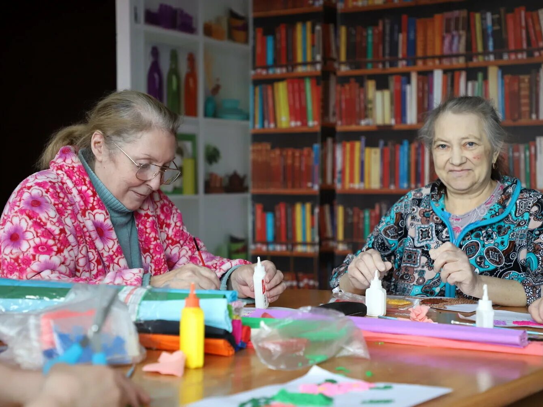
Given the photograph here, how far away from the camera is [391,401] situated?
1.03 meters

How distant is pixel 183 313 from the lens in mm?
1270

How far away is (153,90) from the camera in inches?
175

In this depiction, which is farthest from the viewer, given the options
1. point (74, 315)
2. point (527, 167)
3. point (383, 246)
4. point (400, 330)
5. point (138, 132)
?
point (527, 167)

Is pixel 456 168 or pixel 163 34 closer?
pixel 456 168

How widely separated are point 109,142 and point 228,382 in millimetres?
1190

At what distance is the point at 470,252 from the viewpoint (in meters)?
2.31

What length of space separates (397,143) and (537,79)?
37.0 inches

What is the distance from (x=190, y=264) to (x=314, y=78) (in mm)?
3156

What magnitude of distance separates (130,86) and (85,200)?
2263mm

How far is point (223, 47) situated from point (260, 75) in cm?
35

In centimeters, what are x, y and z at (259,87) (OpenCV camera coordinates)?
(-8, -82, 494)

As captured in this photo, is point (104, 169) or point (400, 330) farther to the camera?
point (104, 169)

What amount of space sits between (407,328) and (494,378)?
311 mm

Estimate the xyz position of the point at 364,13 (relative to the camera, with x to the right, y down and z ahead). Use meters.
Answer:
(0.62, -1.26, 4.61)

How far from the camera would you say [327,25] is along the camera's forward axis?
15.7ft

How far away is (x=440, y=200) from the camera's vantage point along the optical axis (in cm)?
251

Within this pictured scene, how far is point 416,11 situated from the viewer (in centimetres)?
447

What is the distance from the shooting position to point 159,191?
249cm

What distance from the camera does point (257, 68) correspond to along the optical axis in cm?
493

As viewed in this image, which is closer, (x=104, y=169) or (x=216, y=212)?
(x=104, y=169)

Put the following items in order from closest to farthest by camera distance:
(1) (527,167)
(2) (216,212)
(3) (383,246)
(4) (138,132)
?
(4) (138,132) < (3) (383,246) < (1) (527,167) < (2) (216,212)

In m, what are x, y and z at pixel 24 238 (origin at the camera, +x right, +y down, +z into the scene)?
(-0.65, 0.09, 1.83)
